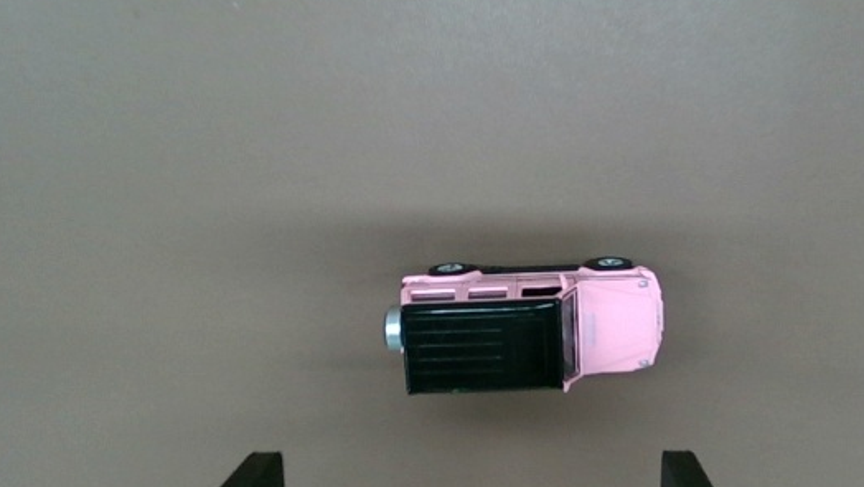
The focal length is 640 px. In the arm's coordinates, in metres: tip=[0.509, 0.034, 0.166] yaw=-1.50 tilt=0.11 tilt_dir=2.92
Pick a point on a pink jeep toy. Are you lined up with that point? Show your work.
Pink jeep toy: at (470, 327)
Spot straight below the gripper: (500, 307)
Gap right in the picture ~ -0.013 m
Gap up in the picture ~ -0.009 m
Picture right, in the arm's axes = (cos(yaw), sin(yaw)) = (cos(-1.50), sin(-1.50)) = (0.071, -0.997)
Picture up, in the arm's axes = (-sin(yaw), cos(yaw)) = (0.997, 0.071)
Move = gap right * picture right + gap up * picture up = -0.013 * (0.071, -0.997) + (-0.009) * (0.997, 0.071) = (-0.010, 0.012) m
Goal = tip + move = (0.509, 0.034) + (-0.010, 0.012) = (0.499, 0.046) m
Distance to move = sqrt((-0.010)**2 + 0.012**2) = 0.016 m
Lined up (within 0.02 m)? 0.016 < 0.02, so yes
